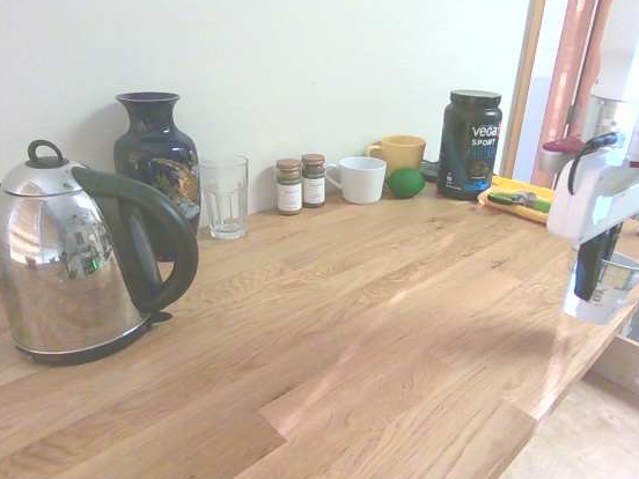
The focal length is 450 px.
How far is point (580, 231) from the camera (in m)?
0.407
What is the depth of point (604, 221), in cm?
43.3
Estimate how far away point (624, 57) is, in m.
0.393
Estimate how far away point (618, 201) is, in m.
0.439
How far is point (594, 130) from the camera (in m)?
0.430
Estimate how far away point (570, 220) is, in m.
0.409
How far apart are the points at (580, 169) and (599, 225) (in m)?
0.068
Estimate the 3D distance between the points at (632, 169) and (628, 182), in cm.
2.1
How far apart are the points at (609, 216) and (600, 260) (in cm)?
6.9
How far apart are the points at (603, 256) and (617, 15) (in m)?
0.240
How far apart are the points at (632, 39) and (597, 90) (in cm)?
5.1
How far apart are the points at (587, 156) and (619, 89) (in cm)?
7.1
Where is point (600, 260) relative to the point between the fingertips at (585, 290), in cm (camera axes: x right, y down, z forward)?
-0.2, -3.7, -3.6
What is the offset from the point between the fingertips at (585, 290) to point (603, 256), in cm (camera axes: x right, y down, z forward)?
0.3, -4.2, -3.5
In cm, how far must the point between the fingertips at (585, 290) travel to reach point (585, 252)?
5.7
